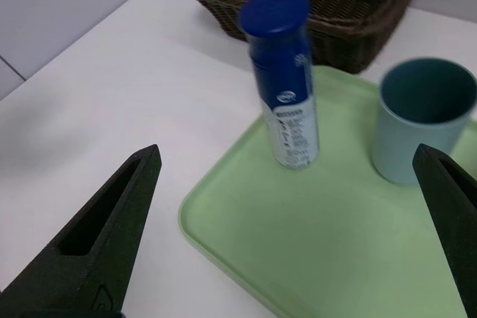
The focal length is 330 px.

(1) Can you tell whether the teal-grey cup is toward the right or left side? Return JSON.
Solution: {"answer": "right"}
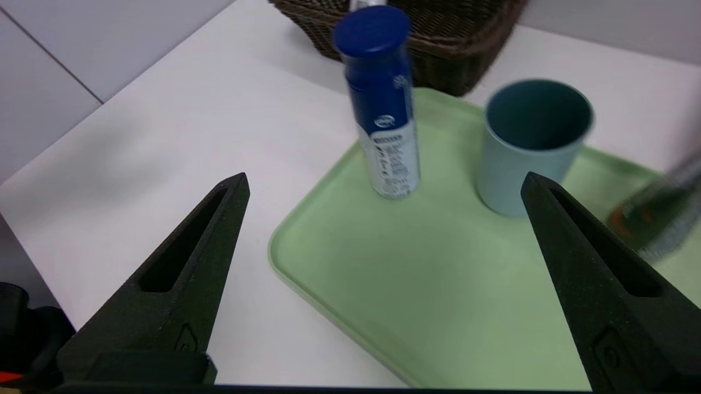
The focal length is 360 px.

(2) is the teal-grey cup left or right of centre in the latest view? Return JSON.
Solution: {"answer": "right"}
